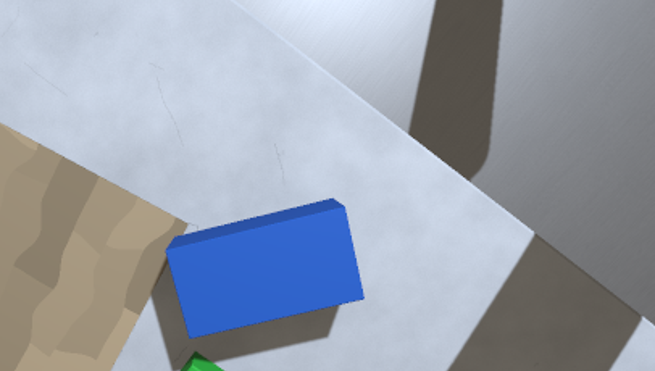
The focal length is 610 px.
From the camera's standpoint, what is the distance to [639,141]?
1083mm

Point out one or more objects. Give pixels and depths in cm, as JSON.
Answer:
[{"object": "block", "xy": [265, 268], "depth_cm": 34.8}]

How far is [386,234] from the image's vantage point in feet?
1.345

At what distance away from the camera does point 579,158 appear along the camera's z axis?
107.3 centimetres

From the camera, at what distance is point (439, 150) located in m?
1.041

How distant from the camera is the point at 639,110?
3.540 feet

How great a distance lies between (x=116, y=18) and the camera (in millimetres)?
376
